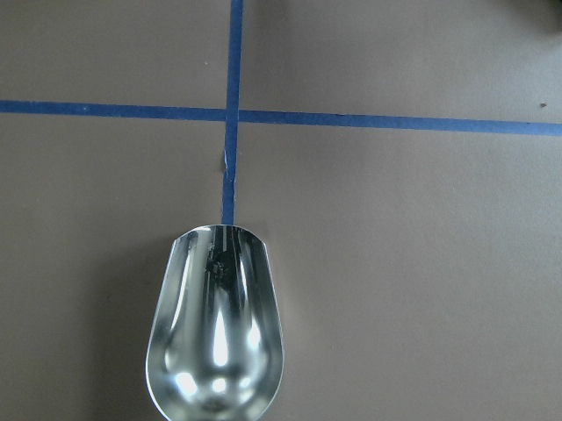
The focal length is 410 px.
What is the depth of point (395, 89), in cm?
33.6
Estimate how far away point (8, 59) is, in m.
0.33
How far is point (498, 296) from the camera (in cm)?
33.6
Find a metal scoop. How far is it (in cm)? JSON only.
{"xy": [215, 353], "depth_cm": 30.4}
